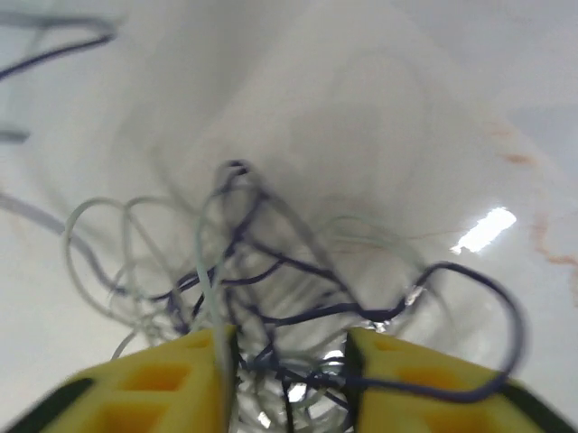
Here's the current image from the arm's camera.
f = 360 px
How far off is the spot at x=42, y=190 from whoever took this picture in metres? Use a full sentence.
The distance from the camera to the spot at x=42, y=190 is 0.126 m.
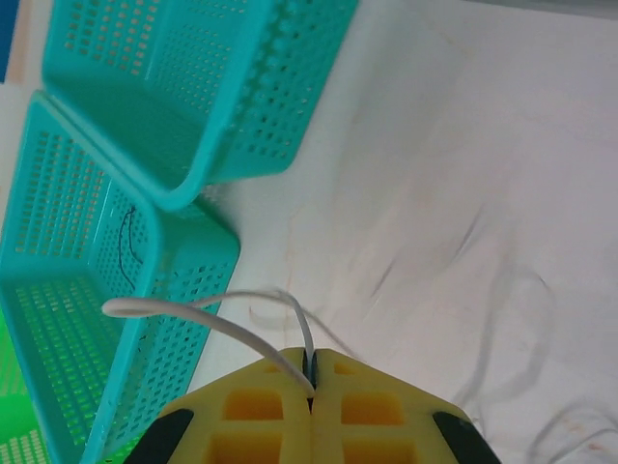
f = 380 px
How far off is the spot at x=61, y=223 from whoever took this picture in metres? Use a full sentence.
The distance from the camera to the spot at x=61, y=223 is 0.505 m.
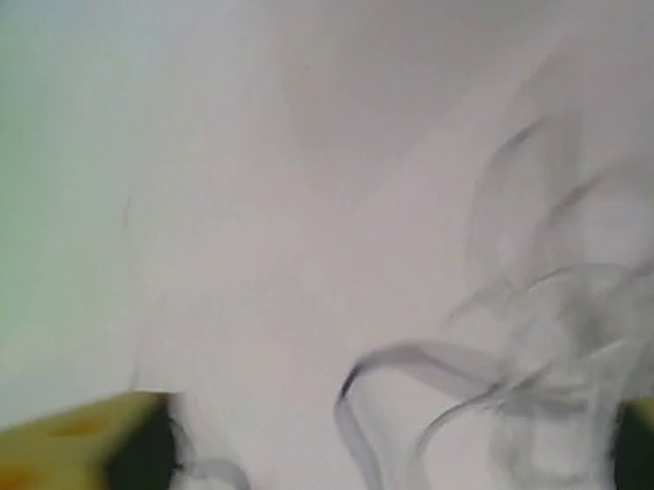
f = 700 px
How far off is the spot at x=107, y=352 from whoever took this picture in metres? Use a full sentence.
The distance from the camera to the spot at x=107, y=352 is 0.301 m.
